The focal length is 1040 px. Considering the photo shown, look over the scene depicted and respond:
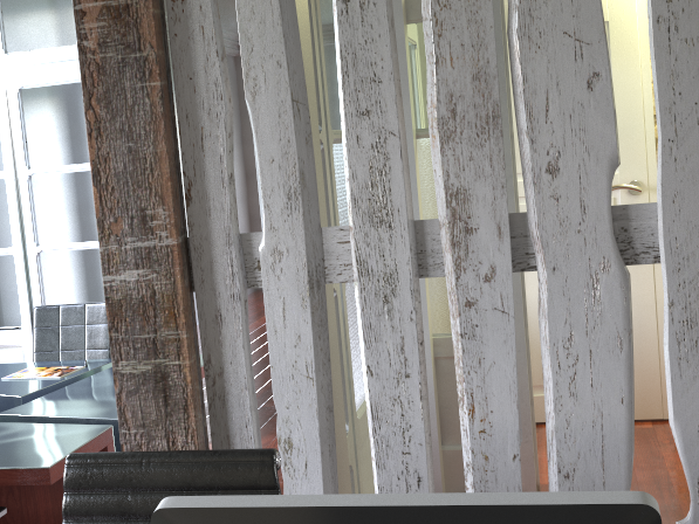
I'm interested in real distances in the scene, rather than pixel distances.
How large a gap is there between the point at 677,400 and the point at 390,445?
0.57m

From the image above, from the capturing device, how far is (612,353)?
2058 mm

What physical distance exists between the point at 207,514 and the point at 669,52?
1.37 metres

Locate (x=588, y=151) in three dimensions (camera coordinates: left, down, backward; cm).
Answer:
(-46, -21, -202)

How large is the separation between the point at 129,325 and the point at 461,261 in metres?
0.72

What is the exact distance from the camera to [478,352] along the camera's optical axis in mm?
2107

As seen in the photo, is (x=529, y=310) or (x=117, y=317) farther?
(x=529, y=310)

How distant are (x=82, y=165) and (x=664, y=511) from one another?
3422mm

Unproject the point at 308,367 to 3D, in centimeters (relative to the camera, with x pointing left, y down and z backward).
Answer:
(9, 22, -218)

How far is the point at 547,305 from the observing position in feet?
6.79

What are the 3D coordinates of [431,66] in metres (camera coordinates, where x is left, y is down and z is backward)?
(-0.16, -0.39, -2.06)

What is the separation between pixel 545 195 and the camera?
6.71 feet

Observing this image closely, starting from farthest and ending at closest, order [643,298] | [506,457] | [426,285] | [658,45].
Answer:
[643,298], [426,285], [506,457], [658,45]

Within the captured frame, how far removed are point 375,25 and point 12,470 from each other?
1.96 meters

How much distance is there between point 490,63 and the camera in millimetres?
2033

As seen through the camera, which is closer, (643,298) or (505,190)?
(505,190)

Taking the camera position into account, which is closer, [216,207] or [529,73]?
[529,73]

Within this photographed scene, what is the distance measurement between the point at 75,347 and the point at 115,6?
325cm

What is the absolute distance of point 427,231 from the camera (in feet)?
6.94

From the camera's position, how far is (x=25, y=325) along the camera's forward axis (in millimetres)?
5800

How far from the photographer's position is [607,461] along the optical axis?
6.85 ft

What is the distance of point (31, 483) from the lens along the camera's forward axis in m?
3.21

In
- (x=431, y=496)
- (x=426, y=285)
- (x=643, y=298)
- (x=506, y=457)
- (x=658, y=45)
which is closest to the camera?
(x=431, y=496)
